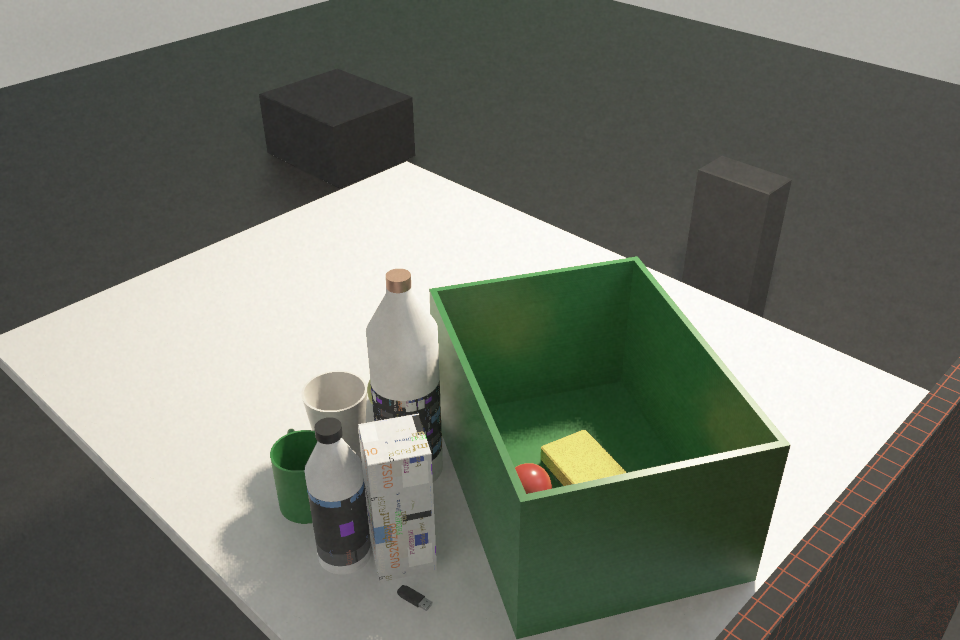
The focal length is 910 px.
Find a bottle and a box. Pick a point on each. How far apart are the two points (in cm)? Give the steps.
Bottle: pixel (337, 501), depth: about 102.8 cm
Box: pixel (399, 496), depth: about 101.6 cm
Difference in the image plane: about 7.2 cm
Depth difference = 102.8 - 101.6 = 1.2 cm
Distance = sqrt(difference in the image plane^2 + depth difference^2) = sqrt(7.2^2 + 1.2^2) = 7.3 cm
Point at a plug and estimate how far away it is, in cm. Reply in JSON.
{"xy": [414, 597], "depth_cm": 106.1}
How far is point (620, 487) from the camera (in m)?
0.926
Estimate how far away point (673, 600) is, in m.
1.066
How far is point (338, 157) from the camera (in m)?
3.832
